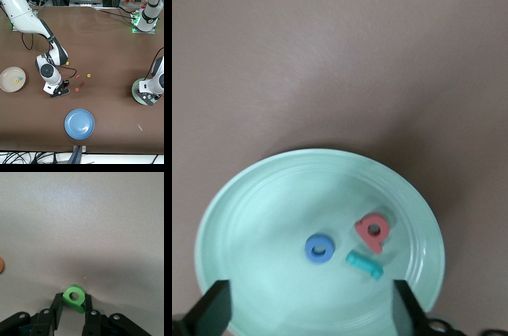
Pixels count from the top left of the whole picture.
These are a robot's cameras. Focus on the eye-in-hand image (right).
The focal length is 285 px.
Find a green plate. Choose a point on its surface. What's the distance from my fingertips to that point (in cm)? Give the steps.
Where the fingertips would meet: at (312, 286), depth ≈ 16.4 cm
Green plate: at (255, 219), depth ≈ 23.6 cm
Forward = object depth - fingertip depth = 23.6 - 16.4 = 7.2 cm
Right of the fingertips ≈ -5.2 cm
Down from the fingertips ≈ -2.9 cm
Total distance = sqrt(forward^2 + right^2 + down^2) = sqrt(7.2^2 + (-5.2)^2 + (-2.9)^2) = 9.3 cm
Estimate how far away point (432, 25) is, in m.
0.202
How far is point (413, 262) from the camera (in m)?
0.240
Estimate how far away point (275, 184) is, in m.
0.225
